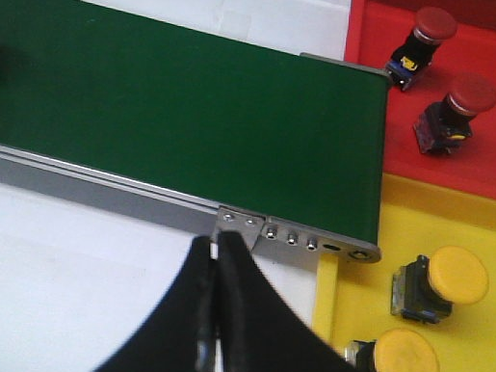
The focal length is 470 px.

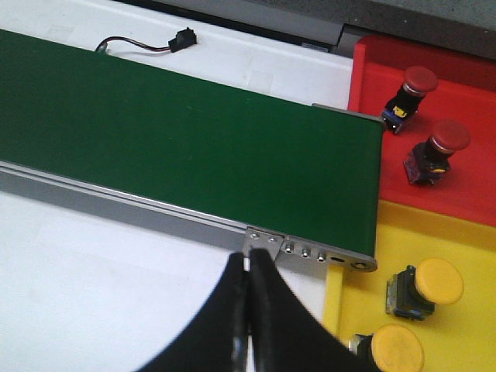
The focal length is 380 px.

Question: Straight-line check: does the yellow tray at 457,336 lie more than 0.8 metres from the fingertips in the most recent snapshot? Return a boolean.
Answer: False

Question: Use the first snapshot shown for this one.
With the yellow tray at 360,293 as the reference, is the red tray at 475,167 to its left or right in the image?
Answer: Right.

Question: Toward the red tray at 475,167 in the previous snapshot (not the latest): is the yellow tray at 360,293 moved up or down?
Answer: Up.

